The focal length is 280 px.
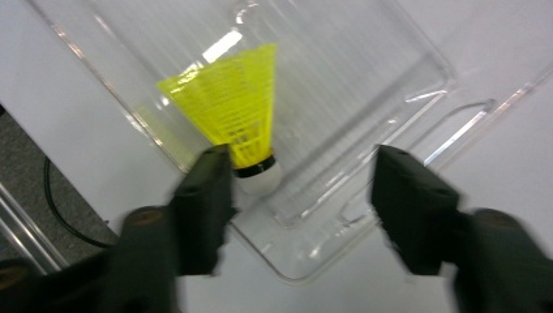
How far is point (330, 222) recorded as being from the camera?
191 mm

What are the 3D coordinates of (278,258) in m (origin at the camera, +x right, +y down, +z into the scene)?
(0.001, 0.069, 0.192)

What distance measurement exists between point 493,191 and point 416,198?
160mm

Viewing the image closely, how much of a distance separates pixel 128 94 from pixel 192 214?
0.14 m

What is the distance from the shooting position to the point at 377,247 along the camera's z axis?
193 mm

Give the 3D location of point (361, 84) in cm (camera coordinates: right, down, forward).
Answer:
(5.6, -4.8, 18.5)

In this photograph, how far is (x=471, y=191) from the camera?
0.19m

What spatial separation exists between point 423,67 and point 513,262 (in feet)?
0.53

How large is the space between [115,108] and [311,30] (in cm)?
13.8

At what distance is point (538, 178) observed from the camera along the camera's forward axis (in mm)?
191

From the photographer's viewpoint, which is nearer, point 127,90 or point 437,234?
point 437,234

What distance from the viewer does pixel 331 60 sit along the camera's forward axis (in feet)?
0.60

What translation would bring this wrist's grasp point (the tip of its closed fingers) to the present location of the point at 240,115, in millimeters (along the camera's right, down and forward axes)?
(-29, -30, 39)

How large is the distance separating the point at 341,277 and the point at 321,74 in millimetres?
137

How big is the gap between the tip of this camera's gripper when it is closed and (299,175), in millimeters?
75

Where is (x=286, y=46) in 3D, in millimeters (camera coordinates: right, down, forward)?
(6, -71, 183)

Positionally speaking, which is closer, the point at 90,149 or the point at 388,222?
the point at 388,222

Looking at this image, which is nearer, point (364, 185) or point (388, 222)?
point (388, 222)

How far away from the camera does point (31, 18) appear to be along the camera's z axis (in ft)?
0.60

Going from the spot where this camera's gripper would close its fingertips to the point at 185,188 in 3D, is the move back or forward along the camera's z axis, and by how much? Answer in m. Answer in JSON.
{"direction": "back", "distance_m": 0.035}

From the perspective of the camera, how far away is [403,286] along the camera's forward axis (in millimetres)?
195

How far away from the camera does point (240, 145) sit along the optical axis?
0.15 meters

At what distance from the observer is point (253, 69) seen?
15.1 centimetres

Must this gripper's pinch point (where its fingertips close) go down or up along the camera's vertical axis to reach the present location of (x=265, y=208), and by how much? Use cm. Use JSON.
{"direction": "down", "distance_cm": 2.7}

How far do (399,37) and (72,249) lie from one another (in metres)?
1.05
